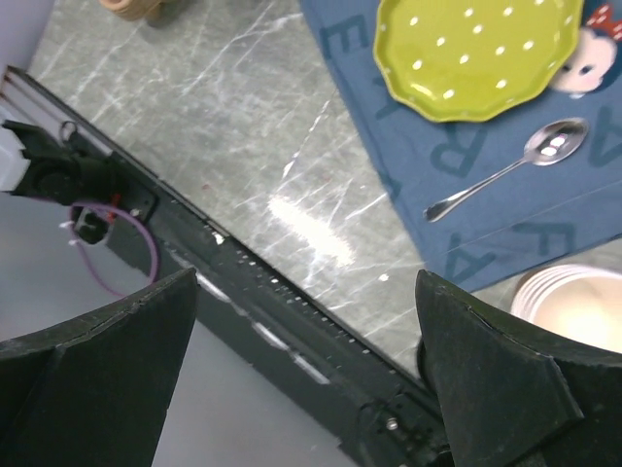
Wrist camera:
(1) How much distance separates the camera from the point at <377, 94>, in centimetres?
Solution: 43.5 centimetres
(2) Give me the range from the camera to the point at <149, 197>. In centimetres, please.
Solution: 54.7 centimetres
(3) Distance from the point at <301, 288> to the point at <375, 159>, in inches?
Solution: 7.2 inches
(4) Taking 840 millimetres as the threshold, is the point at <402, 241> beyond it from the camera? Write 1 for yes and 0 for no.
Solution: 0
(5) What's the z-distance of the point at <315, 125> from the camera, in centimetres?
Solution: 46.8 centimetres
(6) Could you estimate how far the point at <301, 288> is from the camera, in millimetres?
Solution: 480 millimetres
